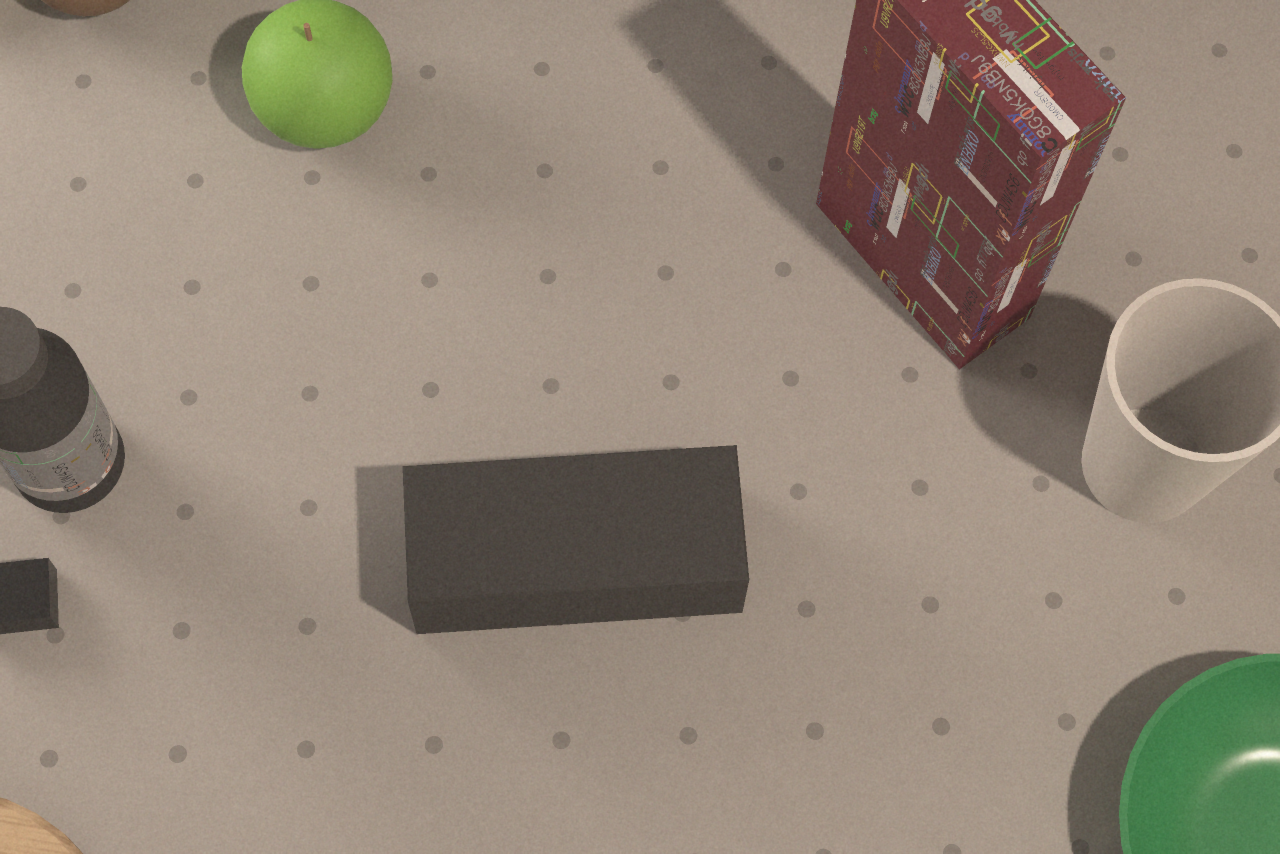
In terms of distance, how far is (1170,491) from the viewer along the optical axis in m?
0.867

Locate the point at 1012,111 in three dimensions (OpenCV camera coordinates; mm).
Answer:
(124, -105, 772)

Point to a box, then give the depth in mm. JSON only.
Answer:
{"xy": [963, 157], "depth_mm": 817}

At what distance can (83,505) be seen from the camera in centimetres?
91.0

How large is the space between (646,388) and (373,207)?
139 millimetres

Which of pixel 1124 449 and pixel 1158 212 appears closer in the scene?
pixel 1124 449

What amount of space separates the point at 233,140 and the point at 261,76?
51 mm

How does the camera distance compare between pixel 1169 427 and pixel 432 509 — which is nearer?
pixel 432 509

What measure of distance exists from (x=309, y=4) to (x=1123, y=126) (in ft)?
1.131

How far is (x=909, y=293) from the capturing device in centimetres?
93.7

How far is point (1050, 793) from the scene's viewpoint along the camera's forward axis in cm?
88.0

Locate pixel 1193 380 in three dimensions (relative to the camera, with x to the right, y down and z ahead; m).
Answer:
(0.216, -0.018, 0.902)

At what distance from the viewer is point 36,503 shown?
0.908m

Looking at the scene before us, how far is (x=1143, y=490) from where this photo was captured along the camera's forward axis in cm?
87.6

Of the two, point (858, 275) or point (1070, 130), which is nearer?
point (1070, 130)

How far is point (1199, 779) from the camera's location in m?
0.877

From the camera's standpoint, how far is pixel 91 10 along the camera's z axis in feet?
3.169

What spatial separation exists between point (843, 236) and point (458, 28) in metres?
0.189
